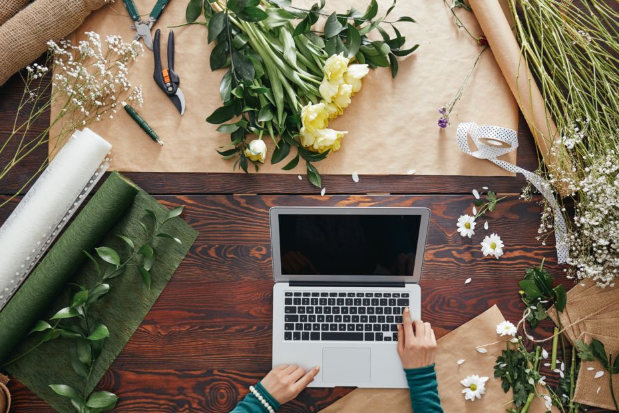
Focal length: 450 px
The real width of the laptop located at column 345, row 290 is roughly 12.4 inches.
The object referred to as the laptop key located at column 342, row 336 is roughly 3.5 inches long.
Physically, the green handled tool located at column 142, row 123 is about 5.3 inches in length.
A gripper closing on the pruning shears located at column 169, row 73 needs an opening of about 2.1 inches.
